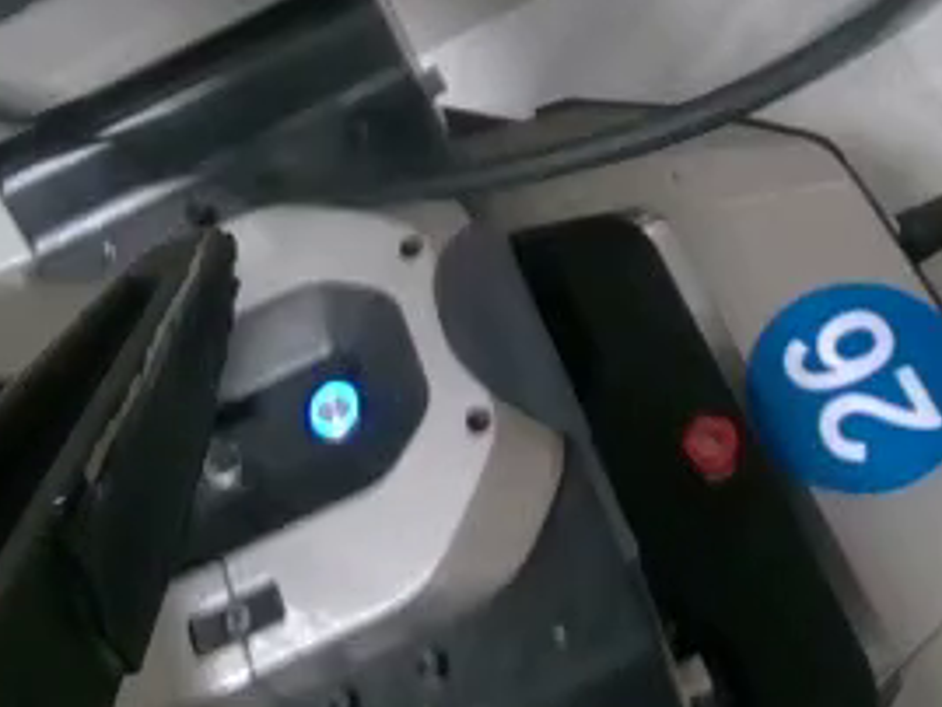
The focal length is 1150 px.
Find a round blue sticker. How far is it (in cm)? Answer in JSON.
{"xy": [880, 390], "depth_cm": 50.1}
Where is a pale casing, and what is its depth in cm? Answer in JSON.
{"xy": [492, 474], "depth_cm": 30.8}
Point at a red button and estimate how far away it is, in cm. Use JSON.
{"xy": [705, 446], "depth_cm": 50.3}
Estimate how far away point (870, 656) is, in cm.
46.7
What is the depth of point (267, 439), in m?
0.338
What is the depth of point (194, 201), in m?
0.373
